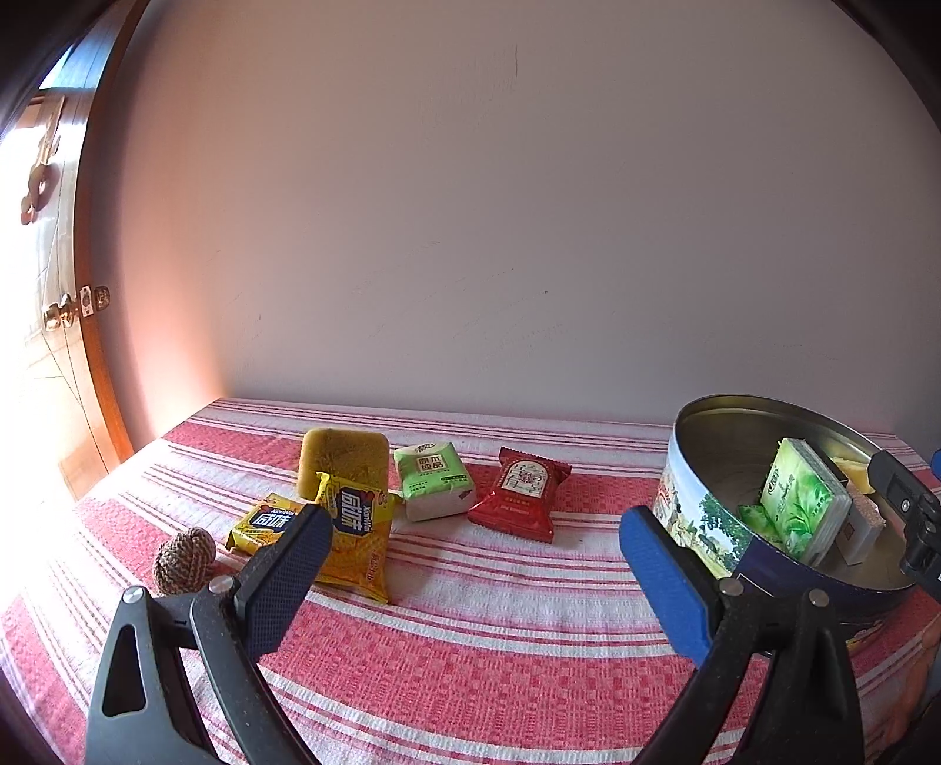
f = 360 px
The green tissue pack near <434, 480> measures 4.8 centimeters across.
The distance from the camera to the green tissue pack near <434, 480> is 24.3 centimeters.
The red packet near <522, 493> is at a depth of 23.4 centimeters.
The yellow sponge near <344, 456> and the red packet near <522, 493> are 12.4 centimeters apart.
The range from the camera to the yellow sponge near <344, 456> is 23.9 centimeters.
